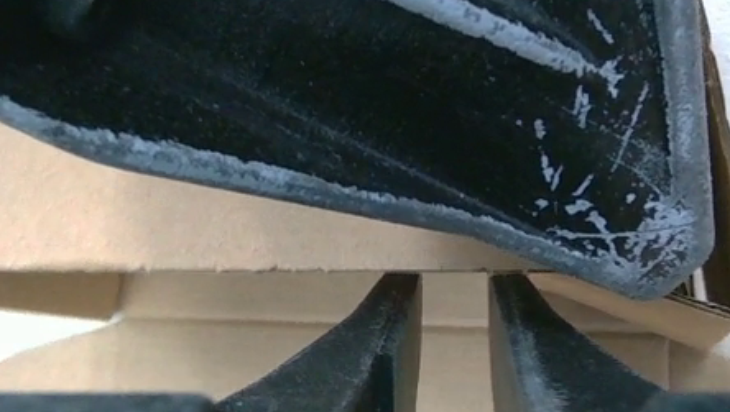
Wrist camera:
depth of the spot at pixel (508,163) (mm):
76
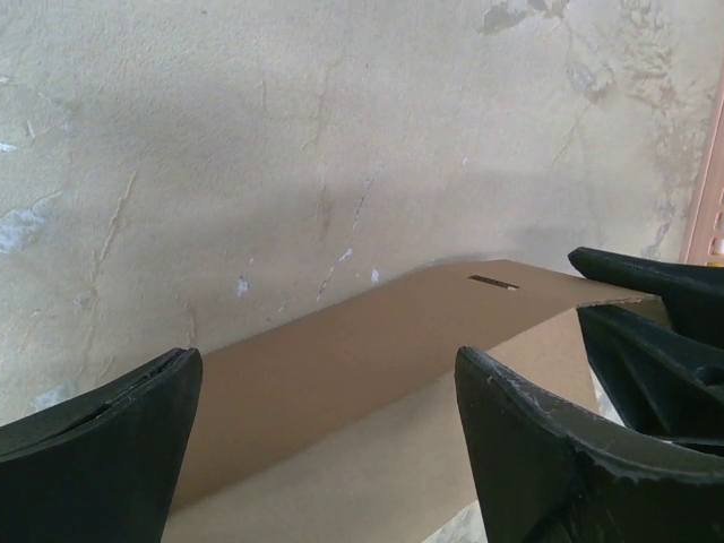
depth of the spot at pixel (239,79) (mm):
195
